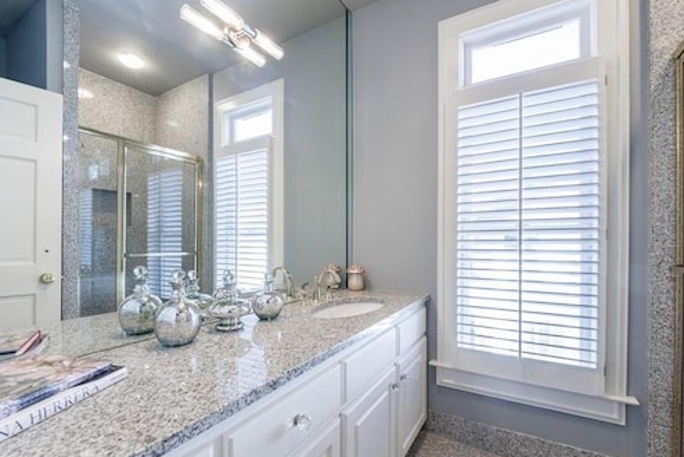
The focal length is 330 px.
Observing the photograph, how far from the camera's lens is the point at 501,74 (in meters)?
1.70

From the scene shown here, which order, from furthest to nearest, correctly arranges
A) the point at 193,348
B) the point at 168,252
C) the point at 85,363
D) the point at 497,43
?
the point at 497,43
the point at 168,252
the point at 193,348
the point at 85,363

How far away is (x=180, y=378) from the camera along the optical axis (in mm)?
722

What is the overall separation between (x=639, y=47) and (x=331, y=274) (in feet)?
5.81

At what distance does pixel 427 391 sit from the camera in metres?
1.79

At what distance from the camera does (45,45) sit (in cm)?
92

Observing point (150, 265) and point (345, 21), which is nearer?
point (150, 265)

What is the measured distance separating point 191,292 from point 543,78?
5.81 ft

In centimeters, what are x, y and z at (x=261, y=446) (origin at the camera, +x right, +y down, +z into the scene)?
(-17, 48, 70)

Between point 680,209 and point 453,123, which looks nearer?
point 680,209

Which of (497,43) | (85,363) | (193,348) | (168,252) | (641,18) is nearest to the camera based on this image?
(85,363)

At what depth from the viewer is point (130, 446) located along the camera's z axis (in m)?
0.48

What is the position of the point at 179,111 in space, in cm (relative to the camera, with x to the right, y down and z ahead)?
(-55, -39, 118)

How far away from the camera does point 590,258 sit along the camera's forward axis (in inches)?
54.3

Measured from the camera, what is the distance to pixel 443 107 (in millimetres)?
1788

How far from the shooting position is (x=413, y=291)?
6.18ft

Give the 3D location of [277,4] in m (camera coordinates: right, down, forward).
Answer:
(-0.31, -1.09, 1.71)

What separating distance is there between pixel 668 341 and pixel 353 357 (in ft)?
4.25

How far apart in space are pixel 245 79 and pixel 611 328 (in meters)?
1.92

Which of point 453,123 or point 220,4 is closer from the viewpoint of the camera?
point 220,4

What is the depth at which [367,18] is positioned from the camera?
214cm

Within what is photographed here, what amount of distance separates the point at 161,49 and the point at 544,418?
2220 mm

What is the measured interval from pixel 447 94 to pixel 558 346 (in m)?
1.37
